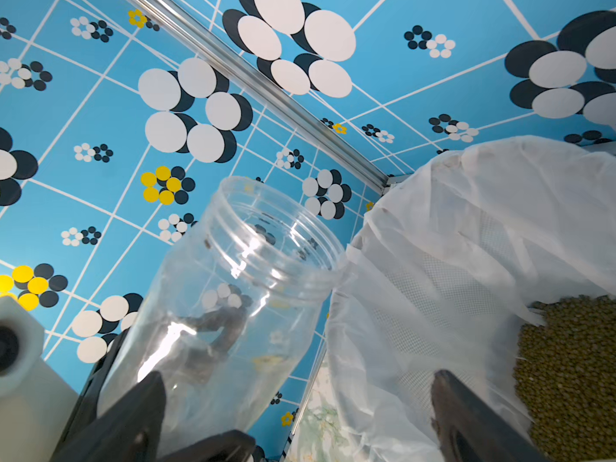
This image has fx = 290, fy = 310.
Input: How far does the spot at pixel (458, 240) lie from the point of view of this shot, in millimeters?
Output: Close to 309 millimeters.
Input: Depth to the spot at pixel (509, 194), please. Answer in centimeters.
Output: About 24.7 centimeters from the camera.
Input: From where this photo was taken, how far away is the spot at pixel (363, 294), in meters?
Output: 0.301 meters or so.
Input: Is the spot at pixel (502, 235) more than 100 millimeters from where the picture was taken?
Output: yes
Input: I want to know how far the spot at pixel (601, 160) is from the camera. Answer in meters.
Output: Depth: 0.169 meters.
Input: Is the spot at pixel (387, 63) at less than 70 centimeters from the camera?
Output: yes
